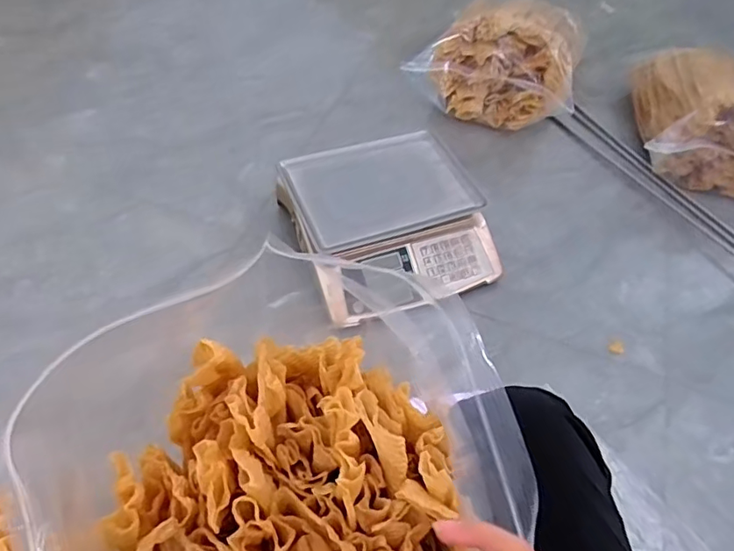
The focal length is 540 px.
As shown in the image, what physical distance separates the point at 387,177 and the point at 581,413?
511 millimetres

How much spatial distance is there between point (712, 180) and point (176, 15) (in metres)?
1.420

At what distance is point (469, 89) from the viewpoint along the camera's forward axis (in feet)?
4.055

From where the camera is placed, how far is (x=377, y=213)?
0.940 m

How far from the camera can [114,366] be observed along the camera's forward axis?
876 millimetres

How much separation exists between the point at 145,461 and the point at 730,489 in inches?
32.44

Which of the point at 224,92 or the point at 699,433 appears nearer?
the point at 699,433

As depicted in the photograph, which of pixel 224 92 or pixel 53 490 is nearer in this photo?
pixel 53 490

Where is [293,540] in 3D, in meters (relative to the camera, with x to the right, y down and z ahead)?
(-0.051, 0.184, 0.375)

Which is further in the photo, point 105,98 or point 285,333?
point 105,98

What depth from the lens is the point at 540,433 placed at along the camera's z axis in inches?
16.47

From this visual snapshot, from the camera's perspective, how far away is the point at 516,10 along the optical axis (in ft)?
3.896

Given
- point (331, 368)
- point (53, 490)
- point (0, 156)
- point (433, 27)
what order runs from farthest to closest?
point (433, 27) → point (0, 156) → point (53, 490) → point (331, 368)

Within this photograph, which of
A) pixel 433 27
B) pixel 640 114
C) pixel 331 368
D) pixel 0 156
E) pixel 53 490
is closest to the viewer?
pixel 331 368

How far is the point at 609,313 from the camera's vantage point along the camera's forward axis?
1.003 metres

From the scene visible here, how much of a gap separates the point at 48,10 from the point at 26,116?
51.5 cm

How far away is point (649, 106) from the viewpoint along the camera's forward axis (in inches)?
51.61

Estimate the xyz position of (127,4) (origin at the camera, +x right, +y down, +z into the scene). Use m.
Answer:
(-0.685, -0.774, 1.544)

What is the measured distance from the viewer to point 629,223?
1.152m

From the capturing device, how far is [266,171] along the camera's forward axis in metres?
1.094

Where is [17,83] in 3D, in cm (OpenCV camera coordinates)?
(-79.5, -43.6, 122.8)

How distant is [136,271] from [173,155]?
297 millimetres

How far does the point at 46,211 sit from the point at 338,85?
0.693m
